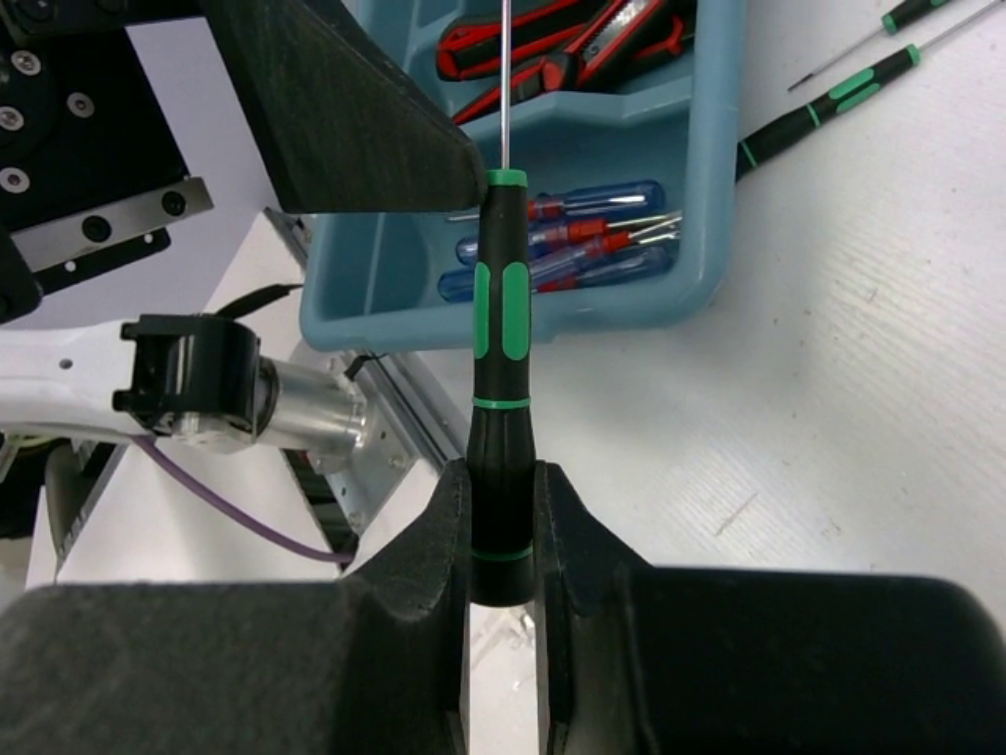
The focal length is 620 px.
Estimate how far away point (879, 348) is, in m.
0.283
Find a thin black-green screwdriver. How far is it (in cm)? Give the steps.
Location: (500, 441)
Opposite edges: (473, 302), (530, 302)
Size in the image = 530 - 473 = 57 px
True size ~ 1.3 cm
Depth = focal length * true size / size in the image = 620 * 1.3 / 57 = 14.1 cm
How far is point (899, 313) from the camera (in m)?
0.280
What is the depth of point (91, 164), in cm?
15.2
